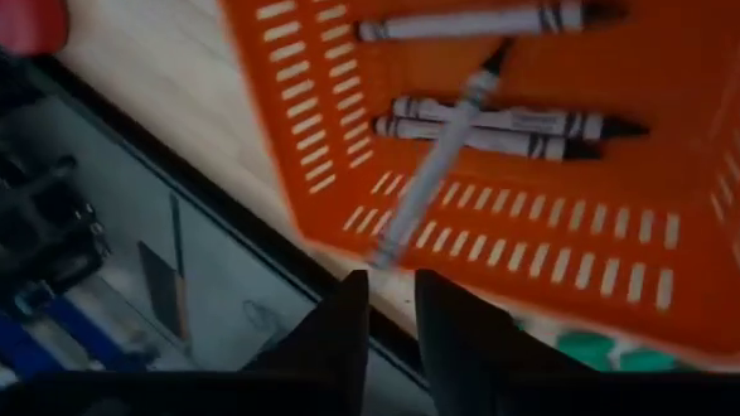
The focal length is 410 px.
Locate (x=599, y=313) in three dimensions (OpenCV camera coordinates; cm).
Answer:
(6.8, 3.1, 12.1)

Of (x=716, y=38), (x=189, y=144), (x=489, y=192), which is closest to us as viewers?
(x=716, y=38)

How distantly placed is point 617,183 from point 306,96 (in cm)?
11.7

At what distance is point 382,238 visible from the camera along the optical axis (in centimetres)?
16.4

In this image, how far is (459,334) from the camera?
0.07 m

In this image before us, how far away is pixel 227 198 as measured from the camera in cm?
30.8

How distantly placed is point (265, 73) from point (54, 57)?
1.047ft

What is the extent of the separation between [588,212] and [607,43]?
0.186 feet

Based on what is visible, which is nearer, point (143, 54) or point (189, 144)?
point (143, 54)

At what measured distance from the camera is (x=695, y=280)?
117 millimetres

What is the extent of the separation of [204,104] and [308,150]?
134 millimetres

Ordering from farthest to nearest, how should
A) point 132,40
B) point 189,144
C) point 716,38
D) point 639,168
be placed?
point 189,144 > point 132,40 > point 639,168 > point 716,38

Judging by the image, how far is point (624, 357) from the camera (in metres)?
0.19

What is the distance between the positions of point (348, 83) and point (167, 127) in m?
0.20

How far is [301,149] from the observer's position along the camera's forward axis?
0.536 ft

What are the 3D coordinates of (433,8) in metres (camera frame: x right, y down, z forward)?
(0.023, -0.072, 0.148)

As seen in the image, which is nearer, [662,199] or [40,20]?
[662,199]

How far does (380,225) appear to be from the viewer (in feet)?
0.56

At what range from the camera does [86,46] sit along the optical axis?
30.7 cm

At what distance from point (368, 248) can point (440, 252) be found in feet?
0.10

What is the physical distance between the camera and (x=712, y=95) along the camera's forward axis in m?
0.12

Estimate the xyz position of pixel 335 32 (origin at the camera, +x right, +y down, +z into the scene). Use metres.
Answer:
(-0.013, -0.067, 0.158)

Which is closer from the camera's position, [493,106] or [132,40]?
[493,106]
